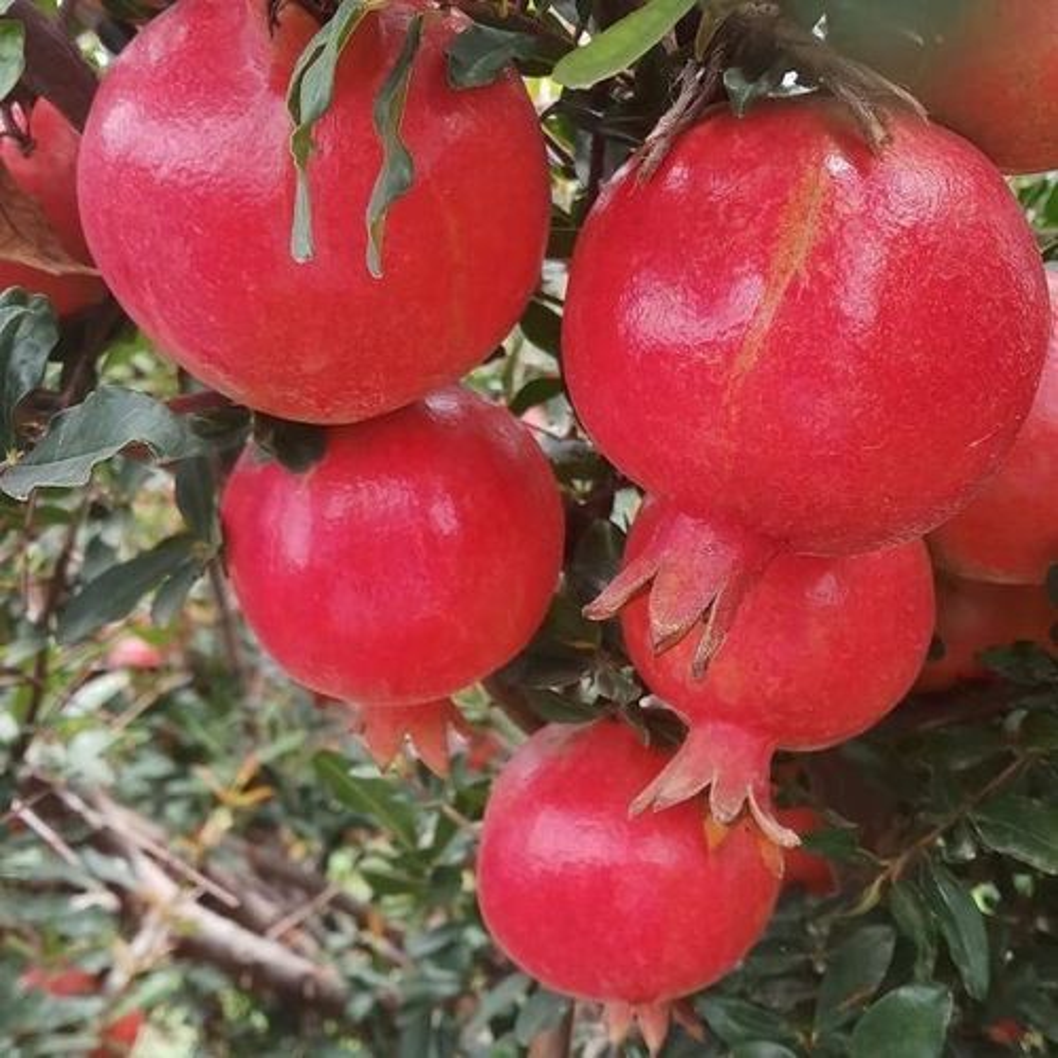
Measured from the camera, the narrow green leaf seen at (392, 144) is 38 centimeters away.
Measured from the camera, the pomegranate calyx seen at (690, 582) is 42 centimeters away.
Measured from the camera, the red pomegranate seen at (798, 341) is 39 centimeters away.
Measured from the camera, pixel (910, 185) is 39 centimeters away.
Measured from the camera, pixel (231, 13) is 42 centimeters away.
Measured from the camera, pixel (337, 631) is 50 centimeters away.
